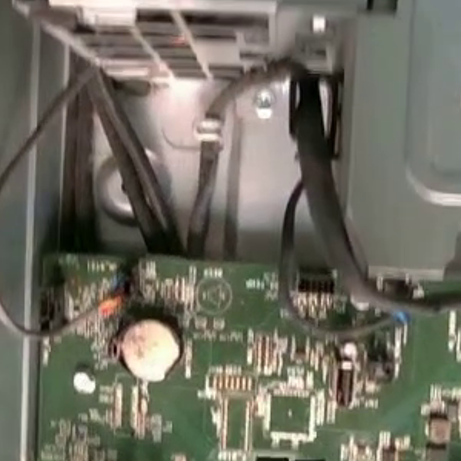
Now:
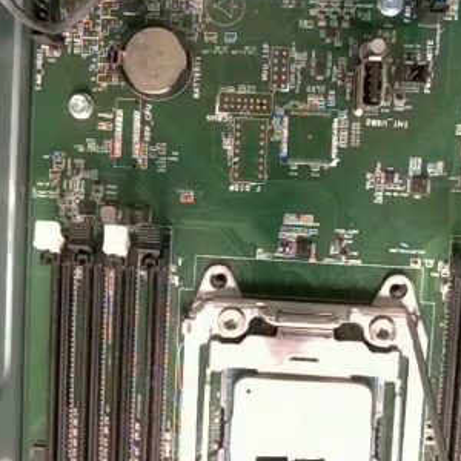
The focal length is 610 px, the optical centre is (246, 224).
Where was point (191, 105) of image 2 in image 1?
[183, 383]
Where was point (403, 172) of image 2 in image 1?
[373, 446]
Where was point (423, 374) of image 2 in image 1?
out of view
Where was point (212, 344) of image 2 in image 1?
out of view
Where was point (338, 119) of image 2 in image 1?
[316, 398]
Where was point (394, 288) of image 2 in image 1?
out of view
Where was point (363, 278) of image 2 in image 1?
out of view
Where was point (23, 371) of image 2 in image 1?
out of view
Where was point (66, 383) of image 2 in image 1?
out of view
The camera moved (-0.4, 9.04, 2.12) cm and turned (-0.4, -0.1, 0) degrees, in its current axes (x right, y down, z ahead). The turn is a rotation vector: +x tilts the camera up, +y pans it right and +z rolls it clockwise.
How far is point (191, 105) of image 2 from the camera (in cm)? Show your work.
In image 1: (183, 383)
Lens distortion: small
Without the rotation = (183, 383) rotated by (0.4, 0.1, 0) degrees = (184, 378)
Parallax in y = 378 - 105 = 273 px
Pixels from centre = 378 - 224 = 154 px
Depth = (focal length * move down - pixels from centre * move ahead) / parallax = (610 * 9.04 - 154 * 2.12) / 273 = (5514.4 - 326.48) / 273 = 5187.92 / 273 = 19.0 cm
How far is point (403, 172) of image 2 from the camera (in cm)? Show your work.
In image 1: (373, 446)
Lens distortion: small
Without the rotation = (373, 446) rotated by (0.4, 0.1, 0) degrees = (374, 441)
Parallax in y = 441 - 172 = 269 px
Pixels from centre = 441 - 224 = 217 px
Depth = (focal length * move down - pixels from centre * move ahead) / parallax = (610 * 9.04 - 217 * 2.12) / 269 = (5514.4 - 460.04) / 269 = 5054.36 / 269 = 18.8 cm
